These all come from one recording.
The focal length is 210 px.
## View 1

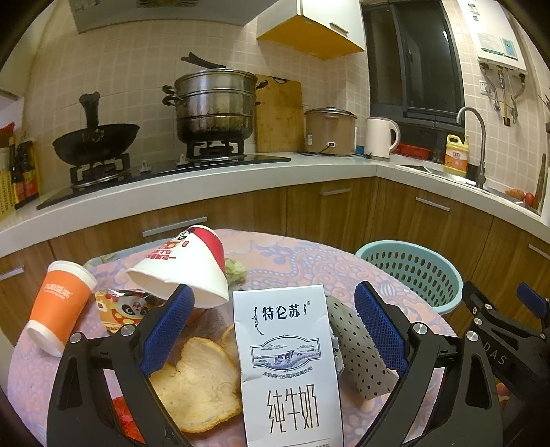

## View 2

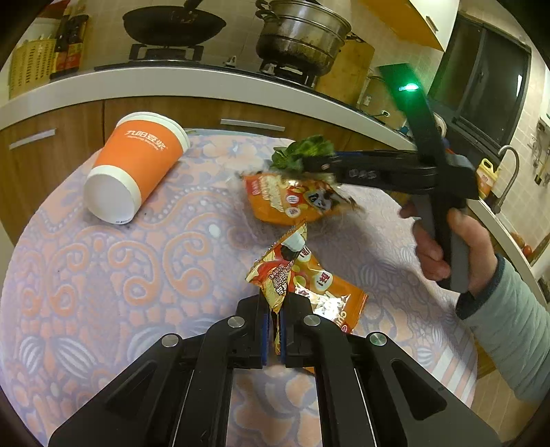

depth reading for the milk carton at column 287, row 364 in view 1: 3.8 inches.
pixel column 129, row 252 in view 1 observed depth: 12.1 inches.
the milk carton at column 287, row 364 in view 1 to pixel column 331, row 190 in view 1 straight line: 24.3 inches.
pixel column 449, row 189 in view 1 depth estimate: 20.6 inches.
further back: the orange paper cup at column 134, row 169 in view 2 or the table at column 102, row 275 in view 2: The orange paper cup.
